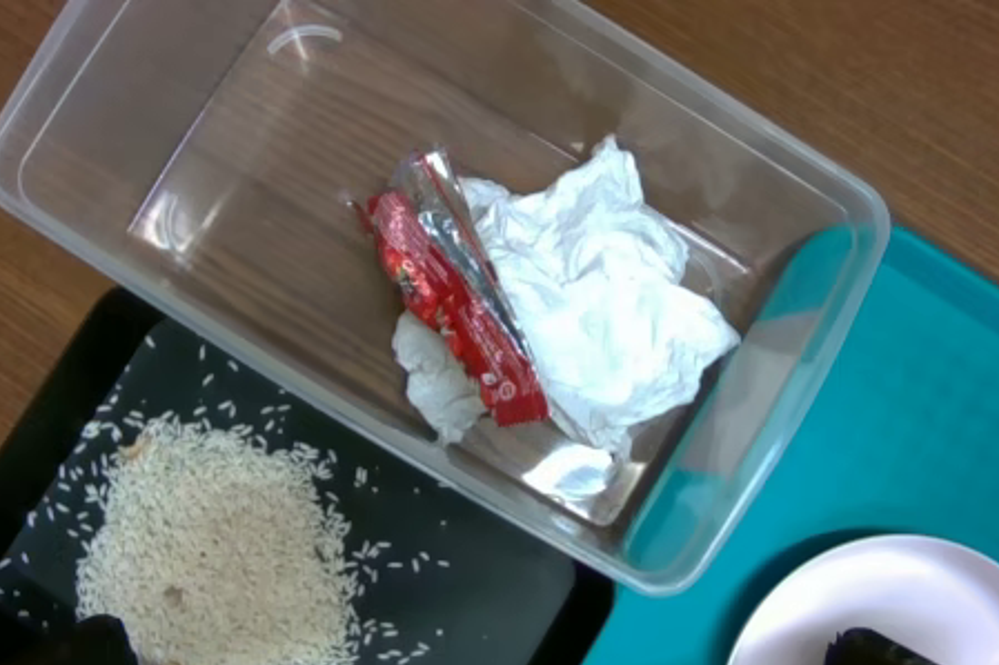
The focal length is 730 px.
Question: Does the white tissue near (626, 334) lie on the left-hand or right-hand side of the gripper?
Answer: right

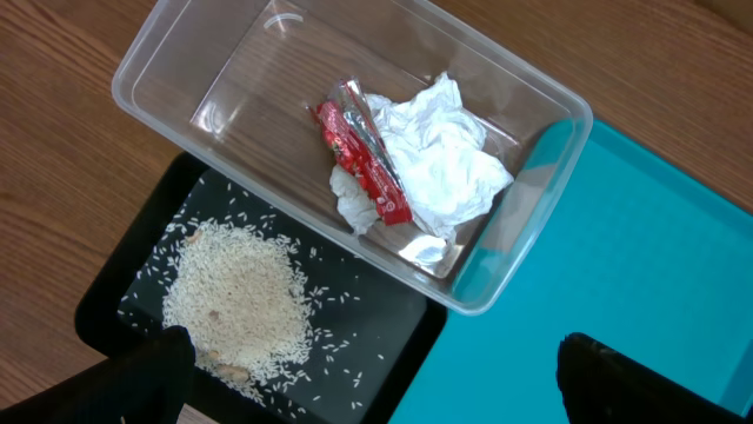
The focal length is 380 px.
Question: Does the red wrapper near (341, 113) lie on the left-hand or right-hand side of the gripper?
Answer: left

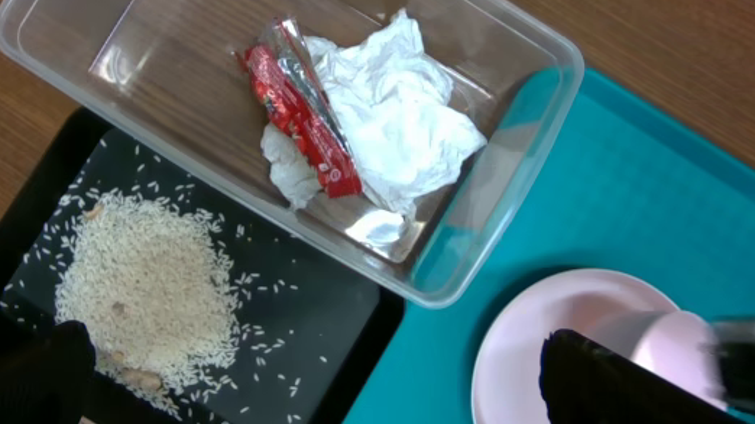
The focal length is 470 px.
Question: Does the pink plate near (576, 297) lie on the left-hand or right-hand side of the gripper?
Answer: right

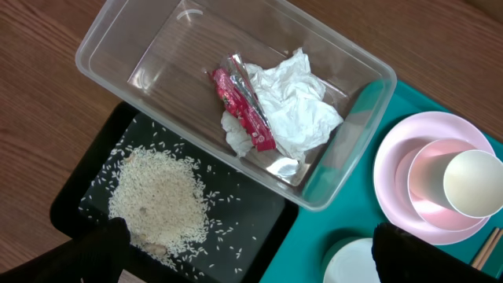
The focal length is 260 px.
Question: Does the black tray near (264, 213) lie on the left-hand or right-hand side of the gripper?
Answer: right

